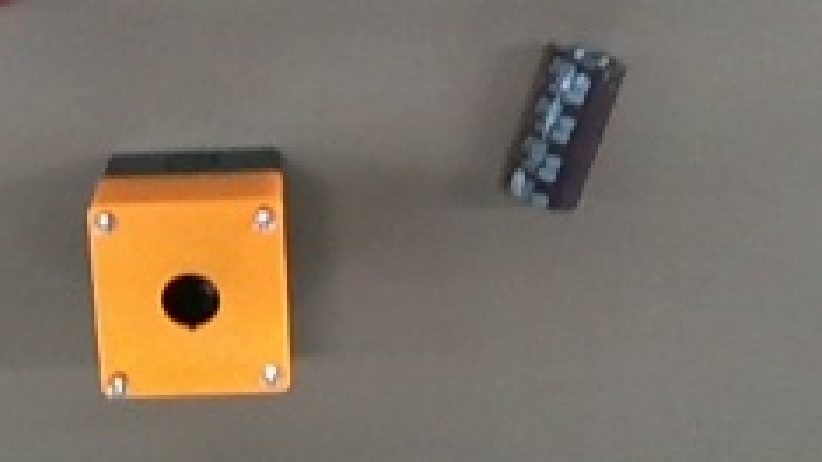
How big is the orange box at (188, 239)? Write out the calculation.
Physical span: about 9.3 cm
Edges: (185, 152), (194, 393)
Span in pixels = sqrt((194 - 185)^2 + (393 - 152)^2) = 241 px
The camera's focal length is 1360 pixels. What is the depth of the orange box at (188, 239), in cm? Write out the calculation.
Distance from the camera = focal length * physical span / span in pixels = 1360 * 9.3 / 241 = 52.5 cm
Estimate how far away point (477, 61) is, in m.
0.55
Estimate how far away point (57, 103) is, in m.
0.55
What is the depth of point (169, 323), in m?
0.50
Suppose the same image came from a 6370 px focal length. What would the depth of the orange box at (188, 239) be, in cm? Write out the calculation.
Distance from the camera = focal length * physical span / span in pixels = 6370 * 9.3 / 241 = 245.8 cm
